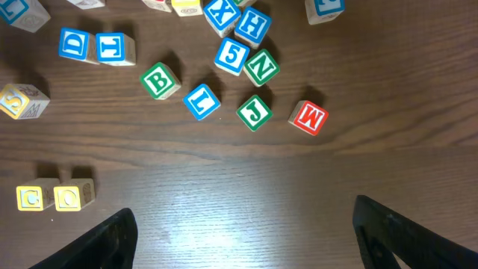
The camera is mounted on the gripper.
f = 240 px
1. Is it more than 16 in in a straight line from the gripper's fingertips to the yellow block seen at column 13, row 100?
Nope.
2. So, are my fingers currently left of the blue block seen at column 202, row 101?
Nope.
3. If the robot picked up the yellow block seen at column 13, row 100 and carried it over to the wooden block seen at column 75, row 195, would it move up or down in the image?
Down.
4. in the frame, does the wooden block seen at column 75, row 195 sit left or right of the blue block seen at column 202, row 101?
Left.
5. If the robot picked up the blue block seen at column 202, row 101, which way would it have to carry it in the image to reach the wooden block seen at column 75, row 195, down or up?
Down.
6. Picture the gripper moving 3.4 in forward the way it points: would its fingertips end up past the wooden block seen at column 75, row 195?
Nope.
